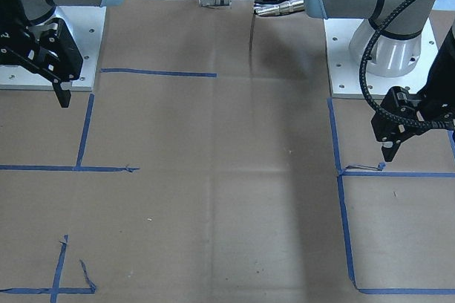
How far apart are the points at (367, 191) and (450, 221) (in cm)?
15.7
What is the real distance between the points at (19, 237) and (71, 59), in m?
0.46
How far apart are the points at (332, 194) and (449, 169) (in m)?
0.24
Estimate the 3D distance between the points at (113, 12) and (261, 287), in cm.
72.6
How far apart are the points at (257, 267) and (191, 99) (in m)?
0.39
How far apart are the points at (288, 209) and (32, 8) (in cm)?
60.9
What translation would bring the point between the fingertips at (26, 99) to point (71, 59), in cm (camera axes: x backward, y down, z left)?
6.3, -2.8, -7.4
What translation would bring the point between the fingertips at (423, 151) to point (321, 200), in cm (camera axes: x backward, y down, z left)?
-33.4, 4.8, 7.7
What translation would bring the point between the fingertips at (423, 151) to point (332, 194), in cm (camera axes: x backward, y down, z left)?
-34.2, 3.9, 5.4
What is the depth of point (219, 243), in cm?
89.9
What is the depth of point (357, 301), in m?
0.86
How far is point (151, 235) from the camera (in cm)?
90.1
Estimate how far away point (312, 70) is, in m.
1.11
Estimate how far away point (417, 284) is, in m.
0.88
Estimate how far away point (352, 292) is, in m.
0.86
